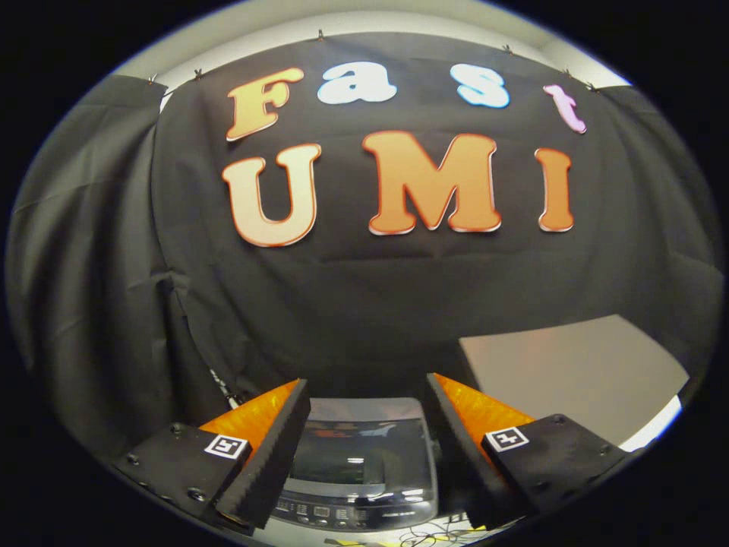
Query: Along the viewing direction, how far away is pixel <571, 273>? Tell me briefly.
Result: About 63.1 centimeters from the camera.
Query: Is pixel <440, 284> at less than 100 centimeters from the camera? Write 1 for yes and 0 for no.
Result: 1
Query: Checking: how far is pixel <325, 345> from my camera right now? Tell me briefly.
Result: Roughly 74.9 centimeters from the viewpoint.
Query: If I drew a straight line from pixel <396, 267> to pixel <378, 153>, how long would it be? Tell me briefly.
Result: ~35.4 centimeters
